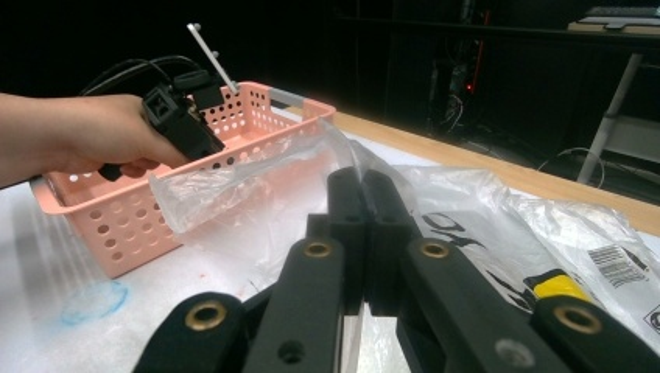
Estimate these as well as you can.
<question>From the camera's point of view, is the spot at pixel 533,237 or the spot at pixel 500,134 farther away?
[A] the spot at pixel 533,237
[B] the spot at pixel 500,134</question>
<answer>B</answer>
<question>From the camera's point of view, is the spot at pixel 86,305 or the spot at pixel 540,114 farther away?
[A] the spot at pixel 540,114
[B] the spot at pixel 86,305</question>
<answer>A</answer>
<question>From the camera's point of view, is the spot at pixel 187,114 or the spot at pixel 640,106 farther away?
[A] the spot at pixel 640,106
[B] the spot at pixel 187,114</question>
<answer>A</answer>
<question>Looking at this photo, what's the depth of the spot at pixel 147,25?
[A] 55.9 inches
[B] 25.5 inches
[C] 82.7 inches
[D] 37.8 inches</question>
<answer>D</answer>
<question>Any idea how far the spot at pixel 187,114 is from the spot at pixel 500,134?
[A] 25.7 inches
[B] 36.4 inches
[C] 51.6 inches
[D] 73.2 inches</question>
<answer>D</answer>
